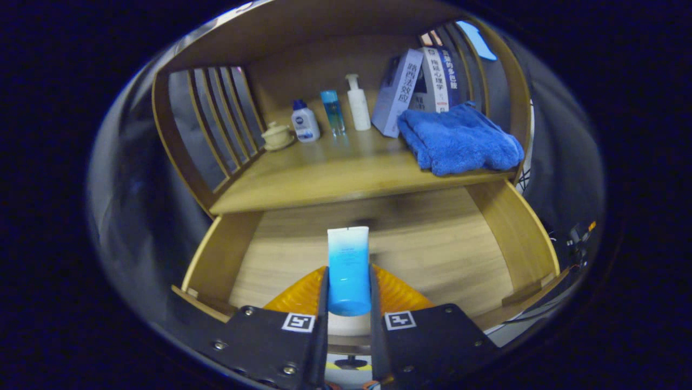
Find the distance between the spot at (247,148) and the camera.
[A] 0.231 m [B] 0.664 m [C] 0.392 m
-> [C]
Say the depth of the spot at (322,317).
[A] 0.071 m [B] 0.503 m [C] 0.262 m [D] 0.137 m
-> [A]
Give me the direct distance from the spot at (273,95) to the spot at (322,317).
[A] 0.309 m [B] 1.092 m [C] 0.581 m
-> [C]
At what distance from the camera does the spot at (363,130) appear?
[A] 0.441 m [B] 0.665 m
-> [A]
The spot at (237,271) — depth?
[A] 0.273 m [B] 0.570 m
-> [A]
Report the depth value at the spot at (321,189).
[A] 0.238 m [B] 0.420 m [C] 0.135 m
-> [A]
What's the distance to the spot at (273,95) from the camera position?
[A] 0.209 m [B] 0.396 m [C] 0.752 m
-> [B]
